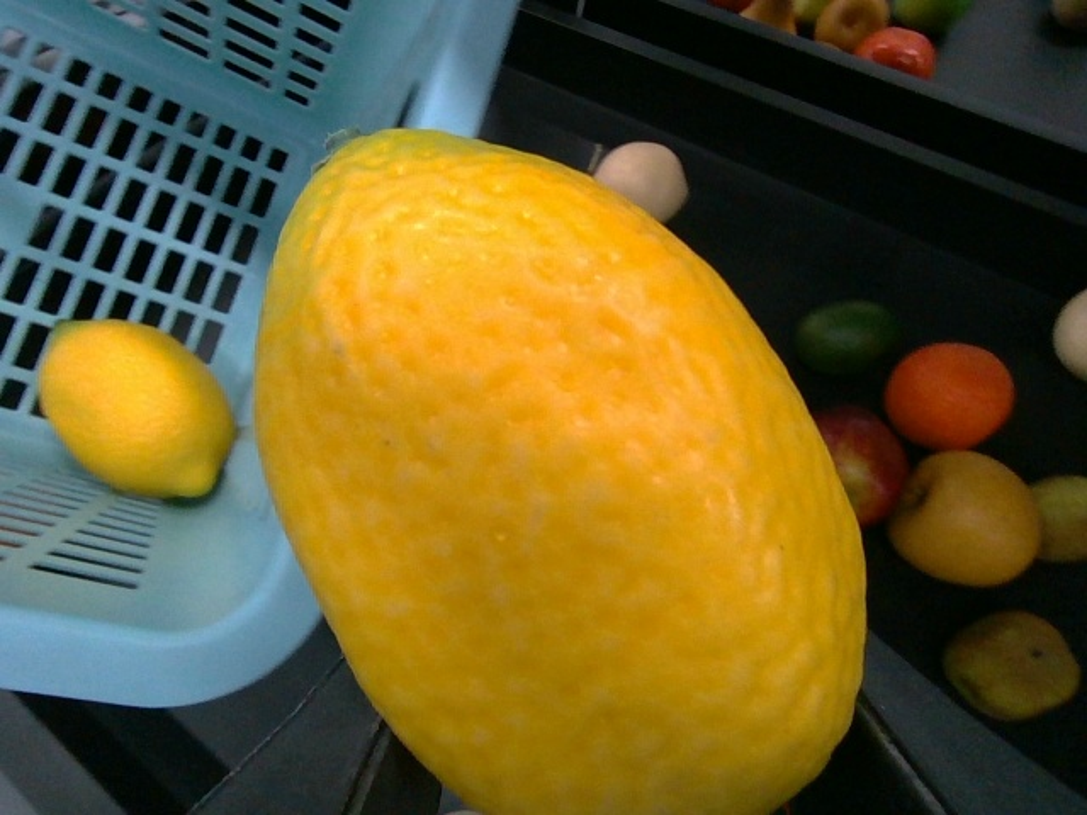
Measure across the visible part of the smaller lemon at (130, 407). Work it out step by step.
Physical size ≈ 7.7 cm
Opposite edges: (40, 373), (231, 445)
Size in the image = √((231 - 40)² + (445 - 373)²) = 204 px
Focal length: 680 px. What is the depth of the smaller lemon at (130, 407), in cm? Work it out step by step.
Distance from the camera = focal length · physical size / size in the image = 680 · 7.7 / 204 = 25.7 cm
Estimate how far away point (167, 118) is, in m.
0.329
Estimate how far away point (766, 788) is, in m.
0.060
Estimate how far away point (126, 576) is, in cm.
17.8
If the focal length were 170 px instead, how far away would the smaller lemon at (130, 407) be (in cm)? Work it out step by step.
Distance from the camera = focal length · physical size / size in the image = 170 · 7.7 / 204 = 6.4 cm
